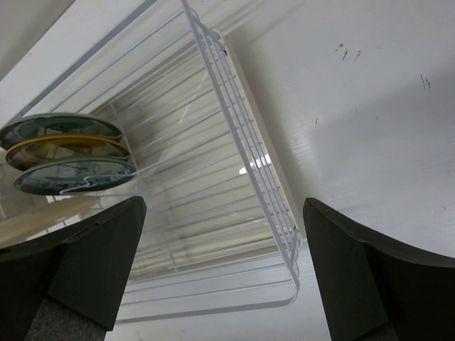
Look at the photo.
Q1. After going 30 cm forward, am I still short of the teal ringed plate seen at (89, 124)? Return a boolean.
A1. false

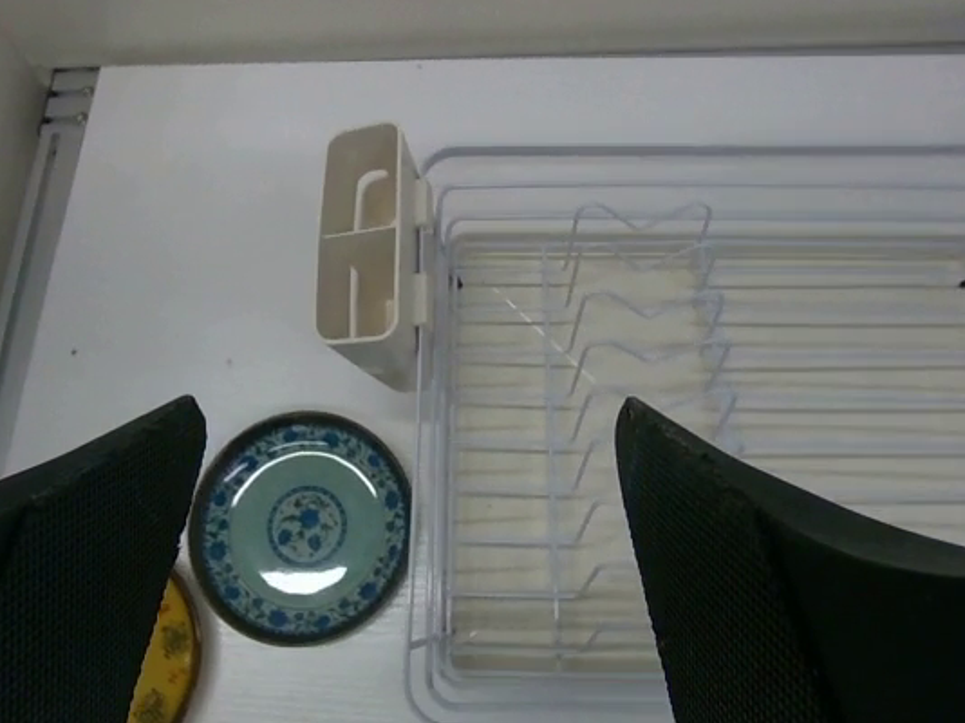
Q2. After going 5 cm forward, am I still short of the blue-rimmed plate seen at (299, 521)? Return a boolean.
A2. true

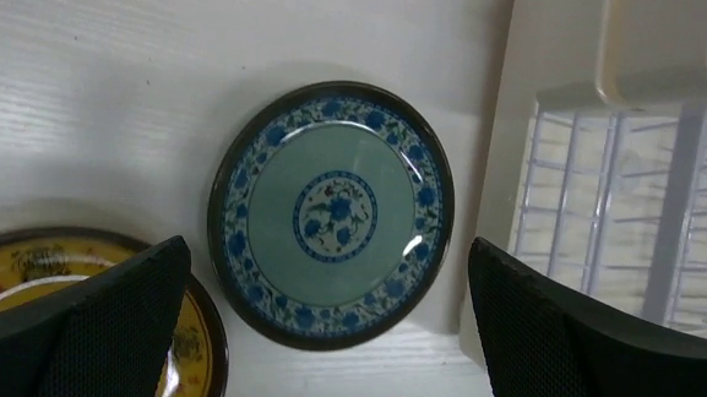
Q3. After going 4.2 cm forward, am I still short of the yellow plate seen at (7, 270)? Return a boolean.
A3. false

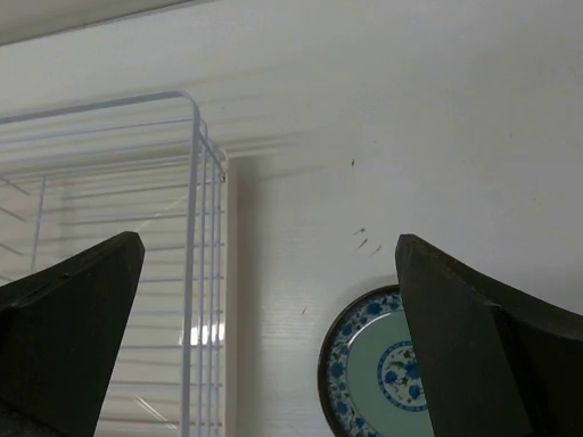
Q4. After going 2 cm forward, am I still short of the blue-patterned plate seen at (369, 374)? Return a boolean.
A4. true

